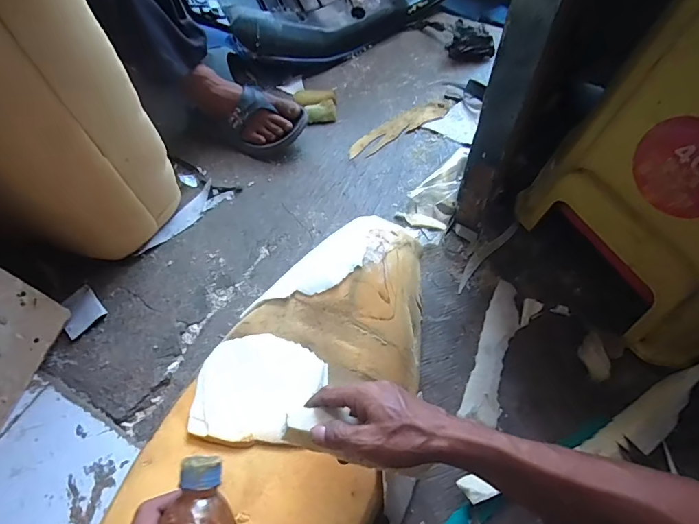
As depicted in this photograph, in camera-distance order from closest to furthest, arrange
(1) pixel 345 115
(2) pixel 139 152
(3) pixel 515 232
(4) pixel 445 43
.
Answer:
(2) pixel 139 152 → (3) pixel 515 232 → (1) pixel 345 115 → (4) pixel 445 43

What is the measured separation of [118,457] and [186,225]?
39.4 cm

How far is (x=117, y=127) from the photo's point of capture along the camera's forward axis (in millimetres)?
588

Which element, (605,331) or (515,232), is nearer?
(605,331)

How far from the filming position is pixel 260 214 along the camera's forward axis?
2.600ft

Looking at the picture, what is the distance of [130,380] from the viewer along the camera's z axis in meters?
0.653

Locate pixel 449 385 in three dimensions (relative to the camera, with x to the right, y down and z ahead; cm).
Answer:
(14.9, 18.3, 62.7)

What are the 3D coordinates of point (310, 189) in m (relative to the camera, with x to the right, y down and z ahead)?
(-0.076, -0.140, 0.814)

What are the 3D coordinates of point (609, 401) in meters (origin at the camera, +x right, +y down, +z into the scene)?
(0.374, 0.201, 0.607)

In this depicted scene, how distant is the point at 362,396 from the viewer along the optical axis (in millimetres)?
390

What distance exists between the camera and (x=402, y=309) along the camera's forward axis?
0.606 m

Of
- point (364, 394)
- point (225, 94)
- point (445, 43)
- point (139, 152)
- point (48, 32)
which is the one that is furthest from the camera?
point (445, 43)

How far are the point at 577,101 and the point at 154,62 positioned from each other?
83.7cm

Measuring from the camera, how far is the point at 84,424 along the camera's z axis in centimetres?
61.1

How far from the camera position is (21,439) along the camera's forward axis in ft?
1.975

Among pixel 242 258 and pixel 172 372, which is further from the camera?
pixel 242 258

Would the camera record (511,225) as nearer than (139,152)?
No

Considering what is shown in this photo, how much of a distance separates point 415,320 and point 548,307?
0.784ft

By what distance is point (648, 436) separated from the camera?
552mm

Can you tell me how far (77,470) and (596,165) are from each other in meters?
0.831

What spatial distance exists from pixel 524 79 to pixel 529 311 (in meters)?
0.352

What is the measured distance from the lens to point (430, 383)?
630 mm

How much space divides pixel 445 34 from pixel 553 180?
559 millimetres
